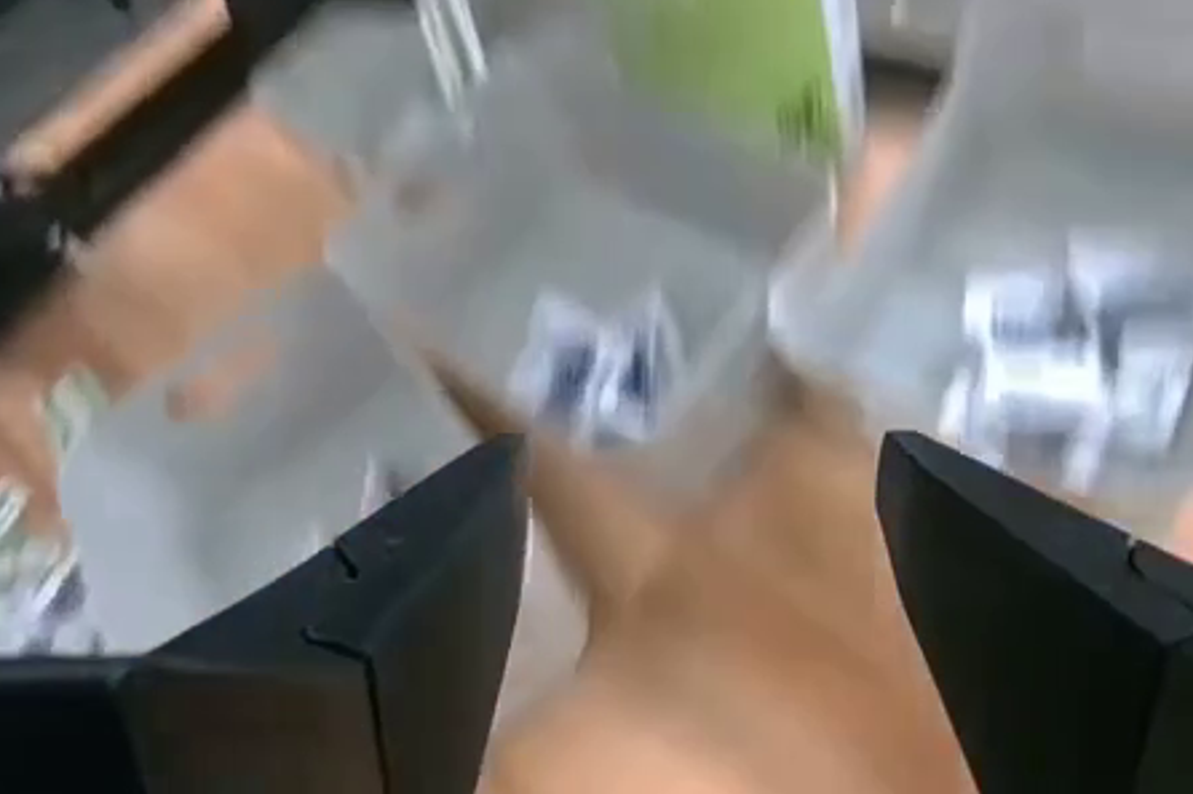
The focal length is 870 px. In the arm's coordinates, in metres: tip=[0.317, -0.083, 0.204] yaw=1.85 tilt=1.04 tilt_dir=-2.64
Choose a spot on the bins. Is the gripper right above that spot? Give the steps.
Bins: at (1127, 316)
Spot straight below the gripper: (908, 758)
Offset right in the picture ≈ 0.105 m
Offset up in the picture ≈ 0.141 m
Picture right, in the arm's axes = (cos(yaw), sin(yaw)) = (cos(1.85), sin(1.85)) = (-0.276, 0.961)
Picture up, in the arm's axes = (-sin(yaw), cos(yaw)) = (-0.961, -0.276)
Move = offset right * picture right + offset up * picture up = 0.105 * (-0.276, 0.961) + 0.141 * (-0.961, -0.276) = (-0.164, 0.062) m
New position = tip + move = (0.317, -0.083) + (-0.164, 0.062) = (0.153, -0.021) m
Length of the move = sqrt((-0.164)^2 + 0.062^2) = 0.175 m
Lined up (within 0.02 m)? 0.175 >= 0.02, so no
